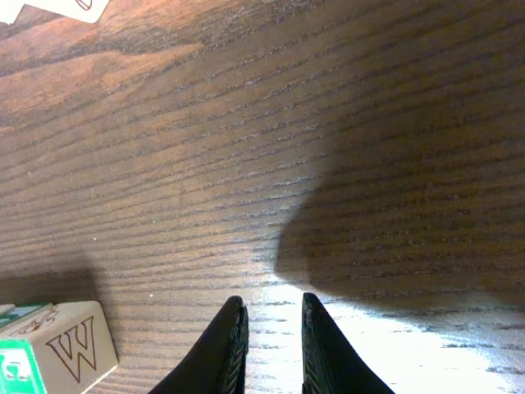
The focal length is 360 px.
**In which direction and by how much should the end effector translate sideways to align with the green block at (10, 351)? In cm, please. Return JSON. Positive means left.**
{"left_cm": 9.2}

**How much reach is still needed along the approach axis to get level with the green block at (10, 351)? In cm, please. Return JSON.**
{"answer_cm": 1.9}

